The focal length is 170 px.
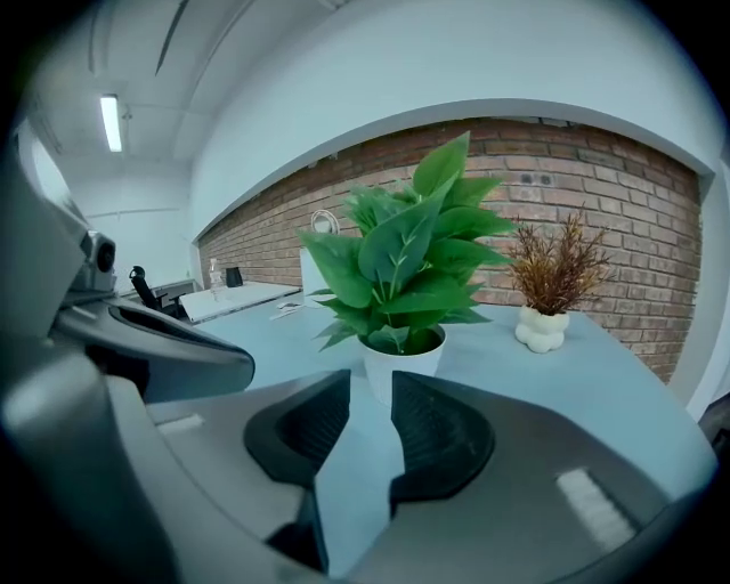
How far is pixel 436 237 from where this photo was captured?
137 millimetres

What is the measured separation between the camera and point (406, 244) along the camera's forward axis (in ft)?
0.40

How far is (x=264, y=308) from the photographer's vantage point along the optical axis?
59.4cm

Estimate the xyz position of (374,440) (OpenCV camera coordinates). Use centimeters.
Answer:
(0.8, 16.0, 14.7)

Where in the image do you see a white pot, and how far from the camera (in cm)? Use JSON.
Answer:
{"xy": [402, 362], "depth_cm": 15.8}

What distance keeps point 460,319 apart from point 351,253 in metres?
0.12

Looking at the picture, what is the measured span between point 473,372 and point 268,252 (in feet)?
4.12

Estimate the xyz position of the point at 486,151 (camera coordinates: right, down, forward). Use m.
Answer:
(0.396, -0.458, 0.410)

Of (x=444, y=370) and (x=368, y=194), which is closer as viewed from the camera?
(x=368, y=194)

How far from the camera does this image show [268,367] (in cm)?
27.0

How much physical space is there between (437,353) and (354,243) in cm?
13.5

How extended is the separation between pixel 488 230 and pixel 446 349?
0.794 ft

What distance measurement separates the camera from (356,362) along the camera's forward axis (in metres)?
0.29

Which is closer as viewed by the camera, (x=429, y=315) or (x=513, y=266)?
(x=429, y=315)

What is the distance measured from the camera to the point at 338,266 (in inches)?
4.90

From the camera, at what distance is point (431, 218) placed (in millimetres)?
113

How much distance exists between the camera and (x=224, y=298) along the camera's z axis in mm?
732
